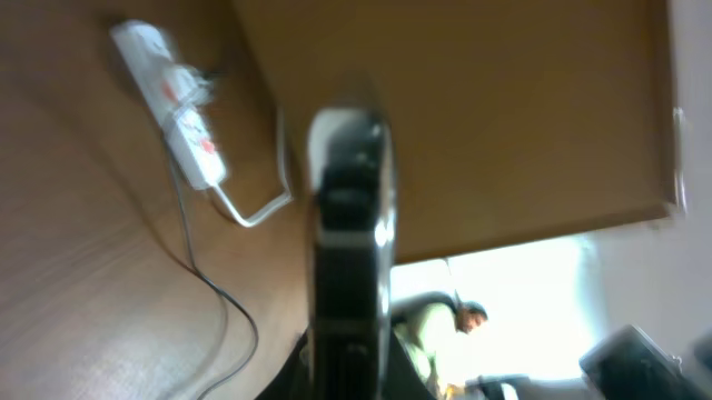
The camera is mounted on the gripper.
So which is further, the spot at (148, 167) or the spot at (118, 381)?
the spot at (148, 167)

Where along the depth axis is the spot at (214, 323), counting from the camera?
43.7 cm

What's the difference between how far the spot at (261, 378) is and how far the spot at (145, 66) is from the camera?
7.8 cm

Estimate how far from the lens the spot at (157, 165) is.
42.2 cm

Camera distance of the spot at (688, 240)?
240.7 cm

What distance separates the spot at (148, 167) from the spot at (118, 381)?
22.1 cm

